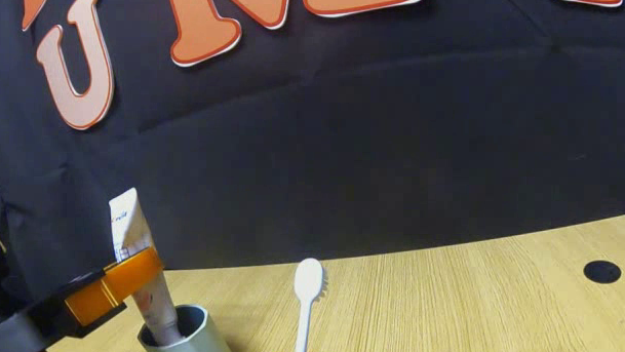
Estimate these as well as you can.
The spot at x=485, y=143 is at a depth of 37.0 cm.
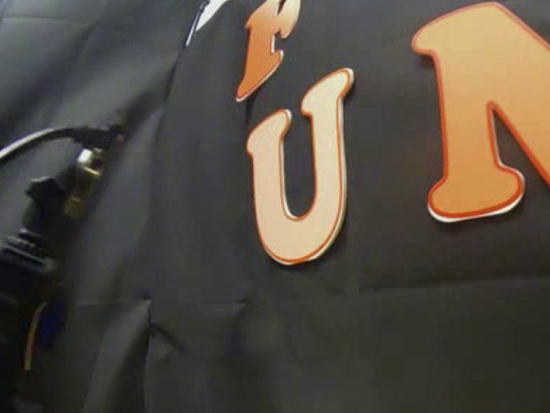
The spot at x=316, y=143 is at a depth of 69.2 cm.
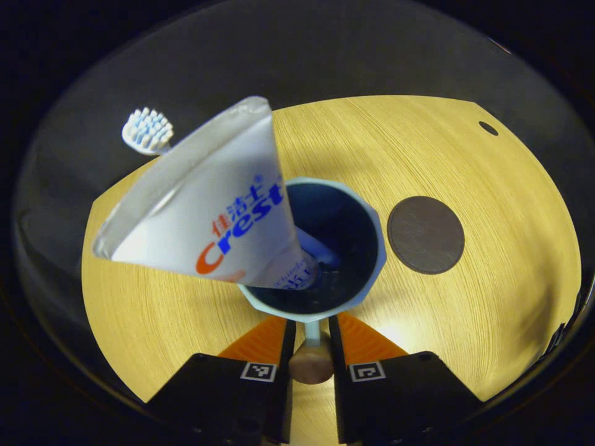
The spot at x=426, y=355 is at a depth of 5.8 cm.
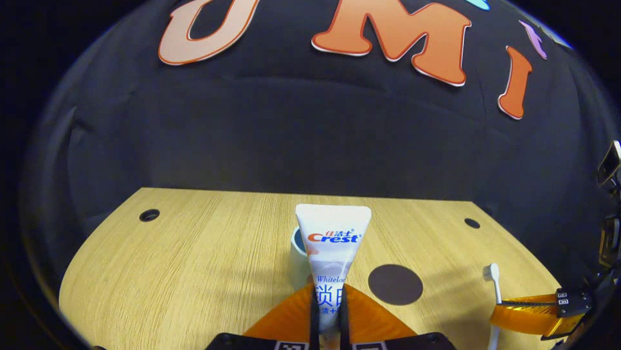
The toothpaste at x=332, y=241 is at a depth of 11.4 cm.
